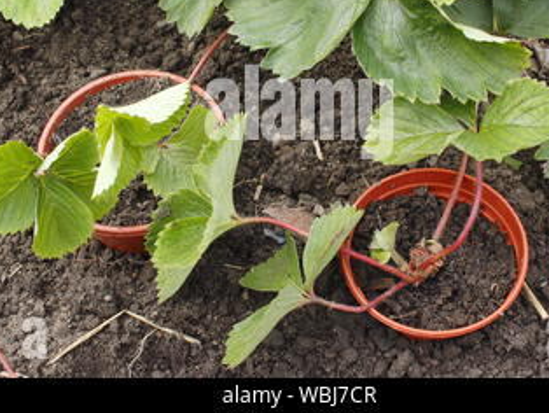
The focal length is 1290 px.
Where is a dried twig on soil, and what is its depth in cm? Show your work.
Position in the image: (112, 321)
Edges: (48, 361), (200, 342)
Size in the image = √((200 − 48)² + (361 − 342)²) = 153 px
Physical size ≈ 7.6 cm
Distance from the camera = focal length × physical size / size in the image = 1290 × 7.6 / 153 = 64.1 cm
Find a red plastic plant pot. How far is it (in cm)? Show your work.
Position in the image: (74, 102)
Edges: (111, 247), (119, 74)
Size in the image = √((119 − 111)² + (247 − 74)²) = 173 px
Physical size ≈ 8.7 cm
Distance from the camera = focal length × physical size / size in the image = 1290 × 8.7 / 173 = 64.9 cm
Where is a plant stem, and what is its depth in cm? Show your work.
Position in the image: (345, 251)
Edges: (238, 219), (415, 279)
Size in the image = √((415 − 238)² + (279 − 219)²) = 187 px
Physical size ≈ 8.9 cm
Distance from the camera = focal length × physical size / size in the image = 1290 × 8.9 / 187 = 61.4 cm
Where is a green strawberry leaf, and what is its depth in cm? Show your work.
Position in the image: (208, 226)
Edges: (161, 300), (243, 116)
Size in the image = √((243 − 161)² + (300 − 116)²) = 201 px
Physical size ≈ 9.1 cm
Distance from the camera = focal length × physical size / size in the image = 1290 × 9.1 / 201 = 58.4 cm
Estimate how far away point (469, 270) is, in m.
0.645
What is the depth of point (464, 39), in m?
0.592
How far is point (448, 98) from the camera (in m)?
0.603
